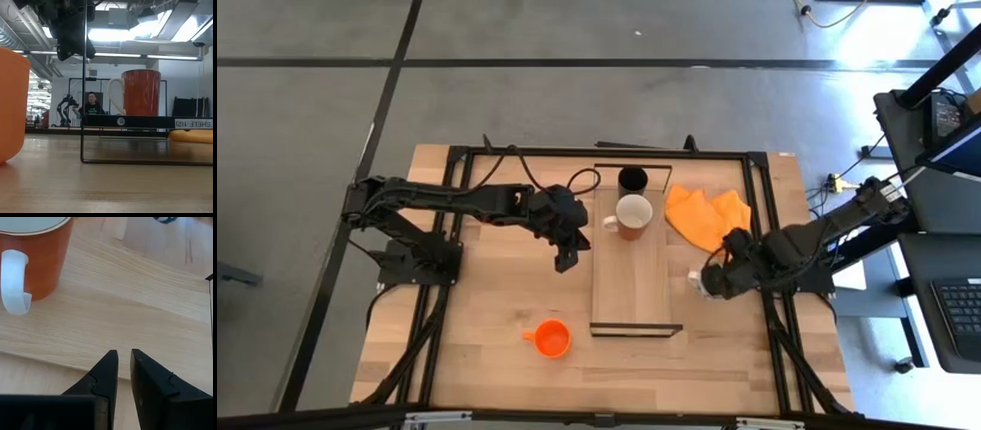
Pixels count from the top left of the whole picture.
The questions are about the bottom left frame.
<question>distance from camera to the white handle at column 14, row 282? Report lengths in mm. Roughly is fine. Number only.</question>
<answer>134</answer>
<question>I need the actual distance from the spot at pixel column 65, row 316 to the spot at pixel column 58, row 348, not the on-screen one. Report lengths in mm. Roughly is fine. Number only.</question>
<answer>43</answer>
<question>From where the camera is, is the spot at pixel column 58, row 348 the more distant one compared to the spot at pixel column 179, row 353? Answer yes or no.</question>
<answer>no</answer>
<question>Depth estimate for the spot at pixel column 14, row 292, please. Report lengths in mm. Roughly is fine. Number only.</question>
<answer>136</answer>
